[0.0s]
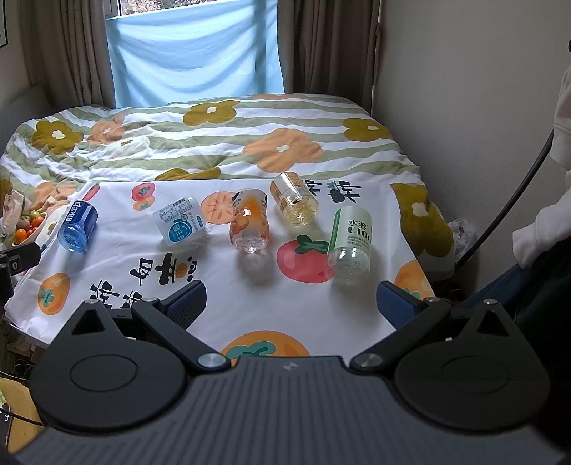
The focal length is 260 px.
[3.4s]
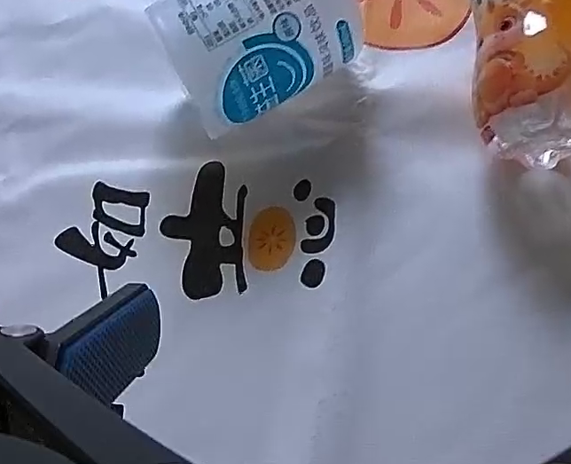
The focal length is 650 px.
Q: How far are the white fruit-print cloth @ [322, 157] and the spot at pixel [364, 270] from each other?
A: 5 cm.
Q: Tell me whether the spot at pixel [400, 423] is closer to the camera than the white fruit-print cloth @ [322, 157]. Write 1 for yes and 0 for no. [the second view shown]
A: 1
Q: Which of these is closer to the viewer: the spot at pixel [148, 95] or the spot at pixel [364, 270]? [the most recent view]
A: The spot at pixel [364, 270].
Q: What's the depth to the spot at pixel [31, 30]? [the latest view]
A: 33 cm.
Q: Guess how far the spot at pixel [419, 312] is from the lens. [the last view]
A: 24 cm.
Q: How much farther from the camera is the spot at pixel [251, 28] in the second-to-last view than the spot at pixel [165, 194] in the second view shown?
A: 101 cm.
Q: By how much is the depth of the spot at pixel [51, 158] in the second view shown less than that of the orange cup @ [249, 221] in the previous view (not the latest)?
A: 9 cm.
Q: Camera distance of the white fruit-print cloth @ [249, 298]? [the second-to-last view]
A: 36 cm.
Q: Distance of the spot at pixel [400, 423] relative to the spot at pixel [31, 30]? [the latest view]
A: 27 cm.
